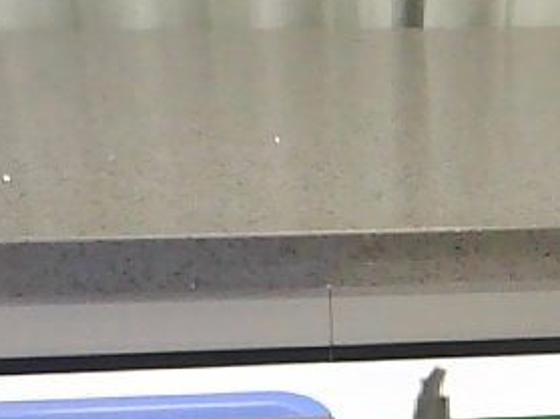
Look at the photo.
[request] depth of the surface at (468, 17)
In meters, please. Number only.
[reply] 1.219
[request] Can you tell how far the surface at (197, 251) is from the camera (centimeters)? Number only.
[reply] 61.5
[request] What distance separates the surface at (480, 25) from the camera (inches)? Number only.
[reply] 47.9
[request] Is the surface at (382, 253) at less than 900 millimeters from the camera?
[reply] Yes
